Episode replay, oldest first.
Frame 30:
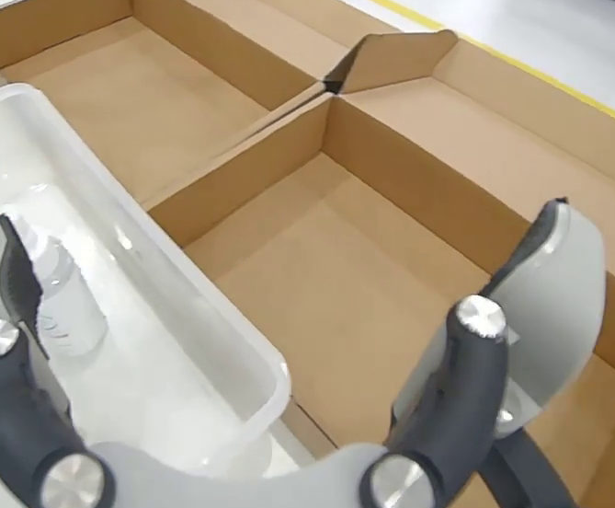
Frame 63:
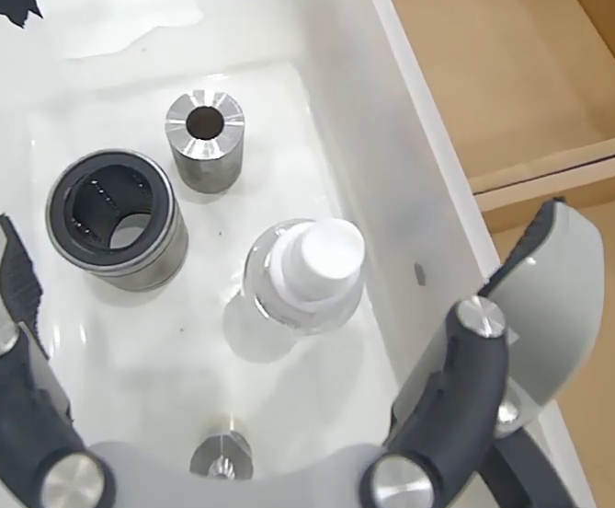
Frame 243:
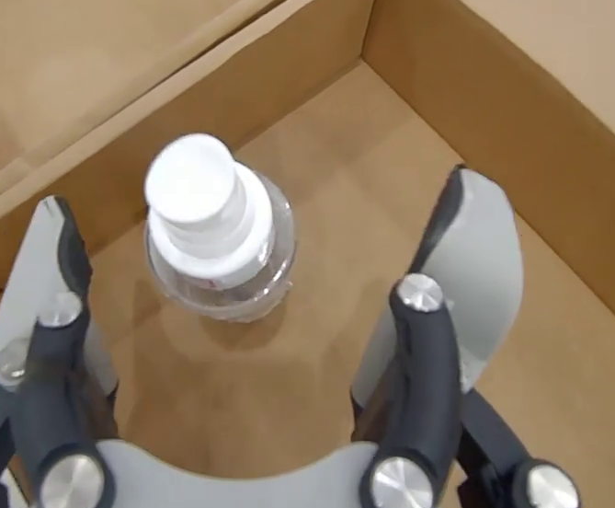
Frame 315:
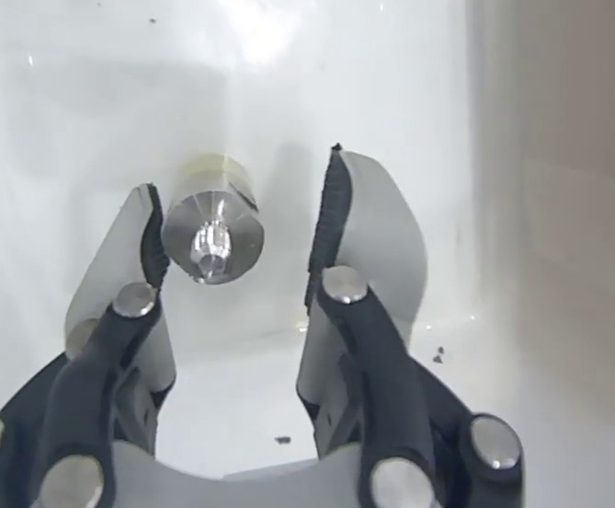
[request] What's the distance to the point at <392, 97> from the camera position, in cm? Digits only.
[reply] 14.5
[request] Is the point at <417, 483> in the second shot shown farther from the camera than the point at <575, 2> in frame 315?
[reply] Nope.
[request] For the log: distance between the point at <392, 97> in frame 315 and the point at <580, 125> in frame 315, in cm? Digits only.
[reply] 5.6
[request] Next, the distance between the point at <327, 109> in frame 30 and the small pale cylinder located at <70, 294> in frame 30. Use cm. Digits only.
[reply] 25.9
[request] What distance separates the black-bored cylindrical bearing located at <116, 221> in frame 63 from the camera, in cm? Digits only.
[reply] 21.7
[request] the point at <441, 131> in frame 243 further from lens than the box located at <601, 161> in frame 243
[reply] Yep.
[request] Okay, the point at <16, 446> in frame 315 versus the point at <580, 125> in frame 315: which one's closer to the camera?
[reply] point at <16, 446> in frame 315
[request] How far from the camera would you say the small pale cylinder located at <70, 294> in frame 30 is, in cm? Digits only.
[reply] 24.6
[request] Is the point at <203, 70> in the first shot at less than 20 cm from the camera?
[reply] Nope.
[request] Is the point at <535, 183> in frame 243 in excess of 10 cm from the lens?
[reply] Yep.
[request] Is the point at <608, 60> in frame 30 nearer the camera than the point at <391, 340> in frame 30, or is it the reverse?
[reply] point at <391, 340> in frame 30
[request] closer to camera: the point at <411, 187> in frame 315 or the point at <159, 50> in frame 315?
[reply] point at <159, 50> in frame 315
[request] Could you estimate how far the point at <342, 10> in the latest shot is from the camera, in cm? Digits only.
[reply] 13.2
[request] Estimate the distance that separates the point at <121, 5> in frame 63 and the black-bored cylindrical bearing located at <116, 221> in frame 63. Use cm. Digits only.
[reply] 10.8
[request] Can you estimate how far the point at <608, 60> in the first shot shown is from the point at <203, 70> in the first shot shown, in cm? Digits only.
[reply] 191.6
